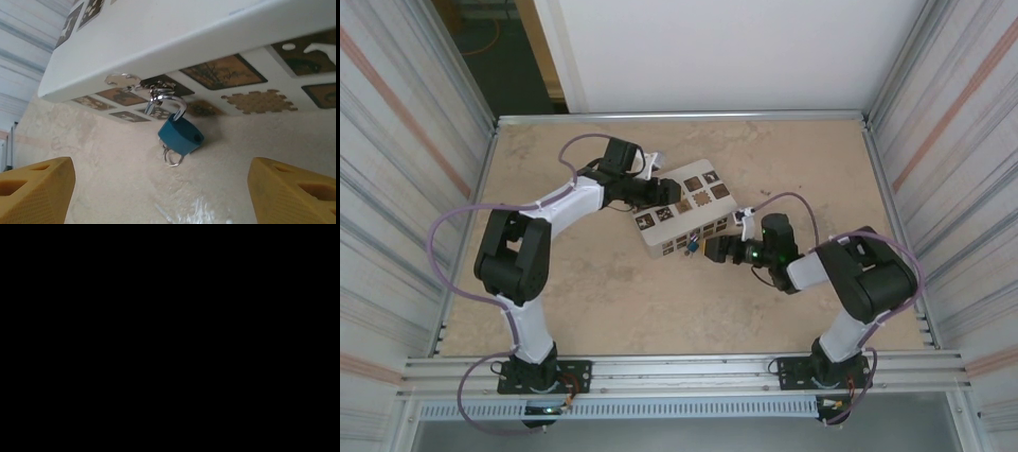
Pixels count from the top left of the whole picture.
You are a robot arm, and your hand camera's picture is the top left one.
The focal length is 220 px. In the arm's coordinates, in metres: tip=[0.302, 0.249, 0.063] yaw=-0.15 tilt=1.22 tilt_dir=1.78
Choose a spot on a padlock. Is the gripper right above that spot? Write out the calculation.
Padlock: pixel (180, 135)
Going straight down, the gripper lands at: (224, 185)
Gap right in the image ~ -0.010 m
Gap up in the image ~ 0.026 m
Image right, in the arm's axes = (cos(yaw), sin(yaw)) = (cos(-0.15), sin(-0.15)) = (0.989, -0.149)
Image up, in the arm's axes = (-sin(yaw), cos(yaw)) = (0.149, 0.989)
Move = gap right * image right + gap up * image up = -0.010 * (0.989, -0.149) + 0.026 * (0.149, 0.989) = (-0.006, 0.027) m
New position = tip + move = (0.302, 0.249) + (-0.006, 0.027) = (0.296, 0.276) m
Length of the move = sqrt((-0.006)**2 + 0.027**2) = 0.028 m
Lined up (within 0.02 m)? 0.028 >= 0.02, so no
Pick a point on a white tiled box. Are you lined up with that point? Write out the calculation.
White tiled box: pixel (234, 5)
Going straight down, the gripper lands at: (224, 185)
Gap right in the image ~ 0.057 m
Gap up in the image ~ 0.024 m
Image right, in the arm's axes = (cos(yaw), sin(yaw)) = (cos(-0.15), sin(-0.15)) = (0.989, -0.149)
Image up, in the arm's axes = (-sin(yaw), cos(yaw)) = (0.149, 0.989)
Move = gap right * image right + gap up * image up = 0.057 * (0.989, -0.149) + 0.024 * (0.149, 0.989) = (0.060, 0.015) m
New position = tip + move = (0.302, 0.249) + (0.060, 0.015) = (0.362, 0.264) m
Length of the move = sqrt(0.060**2 + 0.015**2) = 0.062 m
Lined up (within 0.02 m)? 0.062 >= 0.02, so no
